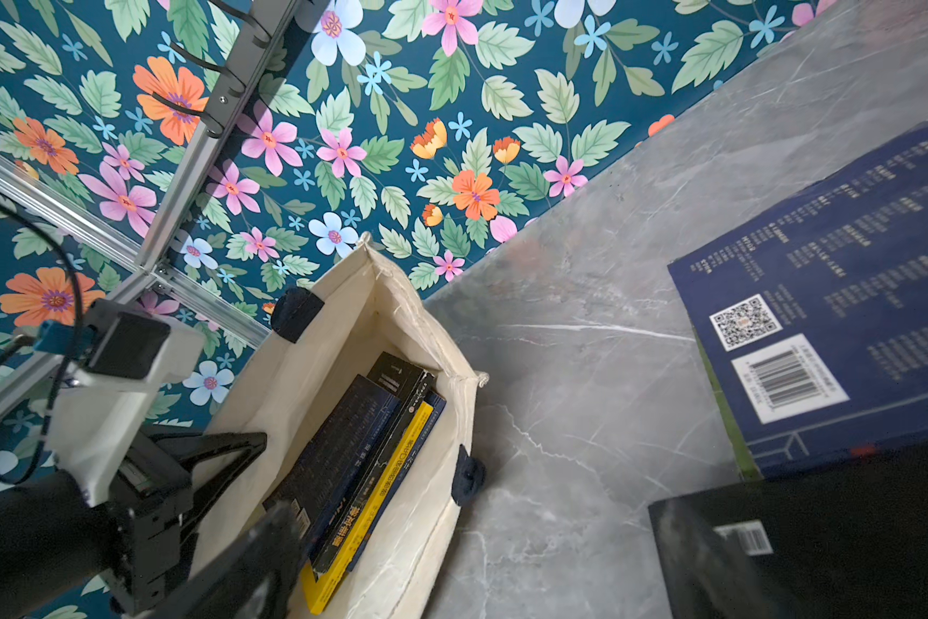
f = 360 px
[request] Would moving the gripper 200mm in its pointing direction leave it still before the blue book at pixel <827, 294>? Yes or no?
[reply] no
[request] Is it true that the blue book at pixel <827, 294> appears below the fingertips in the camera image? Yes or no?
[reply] no
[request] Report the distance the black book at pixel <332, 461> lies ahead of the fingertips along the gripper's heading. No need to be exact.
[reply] about 221mm
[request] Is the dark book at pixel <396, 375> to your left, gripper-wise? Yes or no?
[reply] yes
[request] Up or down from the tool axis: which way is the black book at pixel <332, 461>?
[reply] down
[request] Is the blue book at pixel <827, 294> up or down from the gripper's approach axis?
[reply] up
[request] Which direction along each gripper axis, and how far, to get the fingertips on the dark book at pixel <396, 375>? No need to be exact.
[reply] 84mm to the left; 152mm down; 275mm forward
